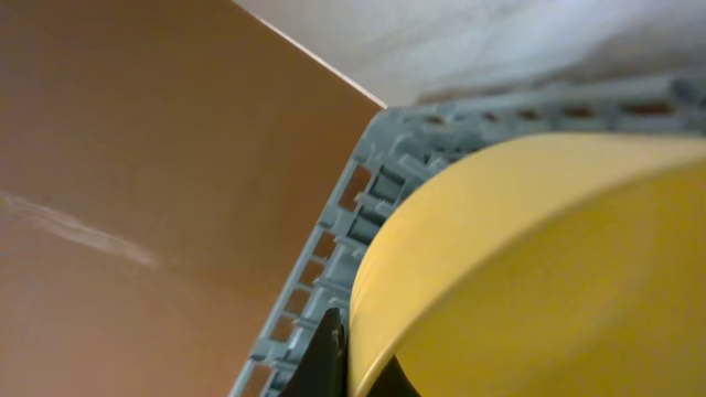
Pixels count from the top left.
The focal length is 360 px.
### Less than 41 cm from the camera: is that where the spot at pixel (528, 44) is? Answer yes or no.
Yes

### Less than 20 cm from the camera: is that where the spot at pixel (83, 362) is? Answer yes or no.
No

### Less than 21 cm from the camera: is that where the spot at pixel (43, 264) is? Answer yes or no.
No

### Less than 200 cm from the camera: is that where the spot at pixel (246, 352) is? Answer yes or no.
Yes

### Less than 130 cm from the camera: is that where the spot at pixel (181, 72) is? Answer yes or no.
Yes

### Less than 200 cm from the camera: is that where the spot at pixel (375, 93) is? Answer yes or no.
Yes

